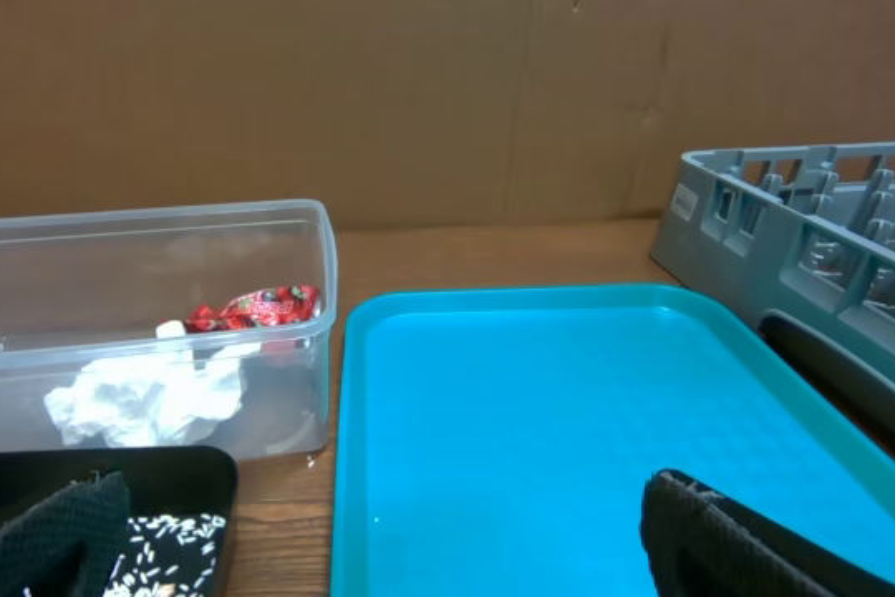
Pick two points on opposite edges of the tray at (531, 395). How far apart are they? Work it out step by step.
Physical size ≈ 30.5 cm
Opposite edges: (339, 442), (866, 438)
Apparent size = √((866 - 339)² + (442 - 438)²) = 527 px
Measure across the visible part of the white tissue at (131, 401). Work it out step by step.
Physical size ≈ 9.7 cm
Opposite edges: (48, 410), (243, 391)
Apparent size = √((243 - 48)² + (410 - 391)²) = 196 px
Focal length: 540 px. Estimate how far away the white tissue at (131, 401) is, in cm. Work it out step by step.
Distance from the camera = focal length · physical size / apparent size = 540 · 9.7 / 196 = 26.7 cm
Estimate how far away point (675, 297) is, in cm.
45.2
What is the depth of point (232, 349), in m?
0.268
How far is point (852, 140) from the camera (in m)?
0.599
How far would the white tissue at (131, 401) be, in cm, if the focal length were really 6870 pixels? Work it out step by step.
Distance from the camera = focal length · physical size / apparent size = 6870 · 9.7 / 196 = 340.0 cm
